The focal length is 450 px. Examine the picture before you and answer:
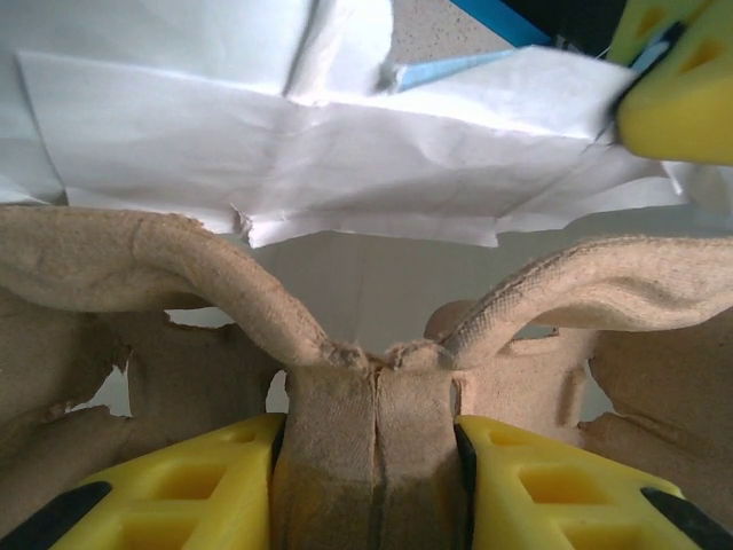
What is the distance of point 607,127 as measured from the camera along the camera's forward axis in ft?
0.285

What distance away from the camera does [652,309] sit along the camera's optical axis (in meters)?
0.078

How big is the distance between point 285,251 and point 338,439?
29.2 cm

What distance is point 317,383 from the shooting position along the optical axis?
71mm

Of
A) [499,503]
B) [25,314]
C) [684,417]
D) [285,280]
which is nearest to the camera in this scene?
[499,503]

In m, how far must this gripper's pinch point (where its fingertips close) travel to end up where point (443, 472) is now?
0.026

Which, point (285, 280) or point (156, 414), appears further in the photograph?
point (285, 280)

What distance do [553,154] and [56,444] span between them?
0.411 ft

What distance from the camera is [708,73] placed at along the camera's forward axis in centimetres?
7.1

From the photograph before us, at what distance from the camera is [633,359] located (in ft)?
0.389

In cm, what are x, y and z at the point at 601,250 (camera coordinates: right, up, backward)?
(3.6, 0.4, -6.8)

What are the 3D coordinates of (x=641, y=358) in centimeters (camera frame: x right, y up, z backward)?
(7.3, -2.2, -11.8)

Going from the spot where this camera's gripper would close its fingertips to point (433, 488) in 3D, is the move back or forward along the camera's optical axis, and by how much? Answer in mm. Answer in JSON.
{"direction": "back", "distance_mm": 25}

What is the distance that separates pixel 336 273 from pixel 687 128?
297 millimetres

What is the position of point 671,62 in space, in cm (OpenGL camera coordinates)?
(5.2, 3.6, -7.5)

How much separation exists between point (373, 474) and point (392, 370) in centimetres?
1.6

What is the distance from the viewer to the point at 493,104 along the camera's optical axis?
0.077 m

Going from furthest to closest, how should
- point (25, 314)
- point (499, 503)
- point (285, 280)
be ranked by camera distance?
point (285, 280) → point (25, 314) → point (499, 503)

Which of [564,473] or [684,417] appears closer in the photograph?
[564,473]

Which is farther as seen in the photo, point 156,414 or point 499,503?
point 156,414

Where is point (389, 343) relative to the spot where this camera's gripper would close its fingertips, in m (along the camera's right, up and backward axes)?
(0.018, -0.022, -0.274)

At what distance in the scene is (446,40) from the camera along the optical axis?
47.3cm

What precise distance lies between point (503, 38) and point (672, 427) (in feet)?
1.700

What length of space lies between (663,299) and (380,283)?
0.303m

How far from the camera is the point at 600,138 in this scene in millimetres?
88

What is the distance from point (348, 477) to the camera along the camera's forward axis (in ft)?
0.220

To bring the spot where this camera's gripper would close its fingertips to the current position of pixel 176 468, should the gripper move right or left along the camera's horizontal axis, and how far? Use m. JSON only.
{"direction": "left", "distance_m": 0.031}
